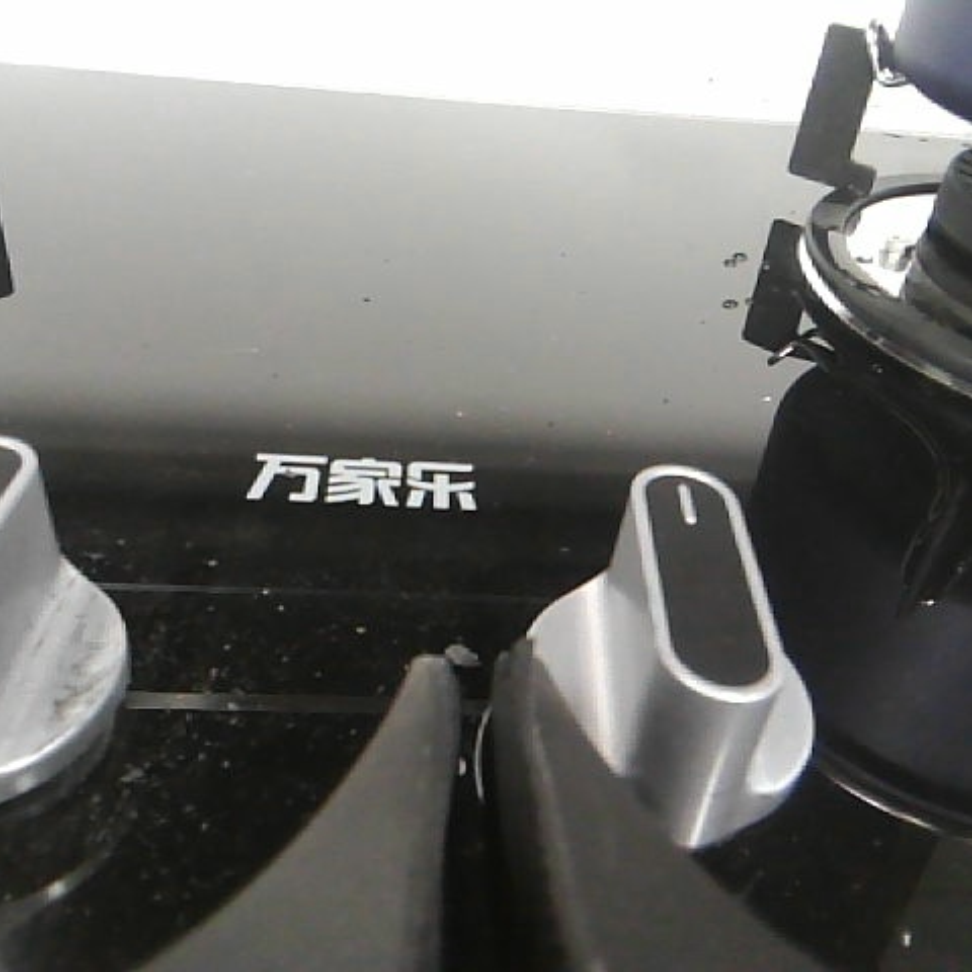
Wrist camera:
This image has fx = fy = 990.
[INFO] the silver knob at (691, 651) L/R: Right
